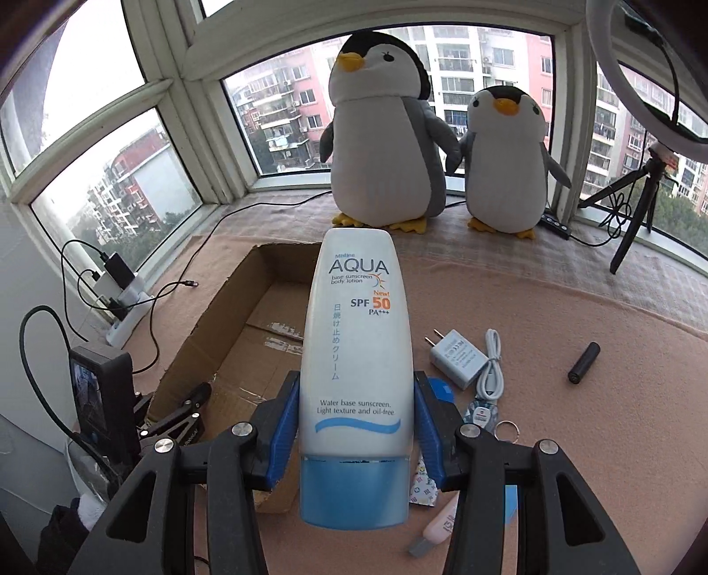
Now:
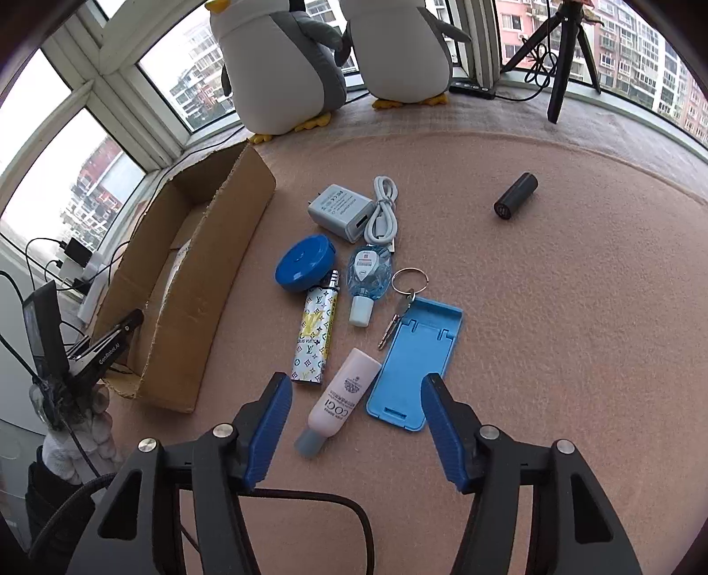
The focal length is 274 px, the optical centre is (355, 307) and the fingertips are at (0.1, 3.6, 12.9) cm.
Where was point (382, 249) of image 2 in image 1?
[491, 405]
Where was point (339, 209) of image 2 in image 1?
[461, 362]
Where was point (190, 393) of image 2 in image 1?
[292, 499]
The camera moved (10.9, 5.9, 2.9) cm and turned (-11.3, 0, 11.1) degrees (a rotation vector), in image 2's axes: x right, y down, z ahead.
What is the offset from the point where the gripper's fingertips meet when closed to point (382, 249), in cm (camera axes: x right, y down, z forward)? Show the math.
Same point in image 1: (491, 405)
Lens distortion: too large to triangulate
Depth by eye ≈ 18.3 cm
Right of the camera = (x - centre x) · depth / focal length = (382 - 355) · 18.3 / 274 = 1.8 cm
Down from the camera = (y - centre y) · depth / focal length = (249 - 307) · 18.3 / 274 = -3.9 cm
Offset = (right, down, depth) - fingertips = (1.8, -3.9, 18.3) - (0.1, 3.6, 12.9) = (1.7, -7.5, 5.4) cm
Between the fingers? no
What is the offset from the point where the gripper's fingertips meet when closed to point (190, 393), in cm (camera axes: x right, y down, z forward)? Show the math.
Same point in image 1: (292, 499)
Lens distortion: too large to triangulate
Depth by eye ≈ 18.4 cm
Right of the camera ≈ -13.3 cm
Down from the camera ≈ 6.9 cm
Offset = (right, down, depth) - fingertips = (-13.3, 6.9, 18.4) - (0.1, 3.6, 12.9) = (-13.4, 3.3, 5.5) cm
Between the fingers? no
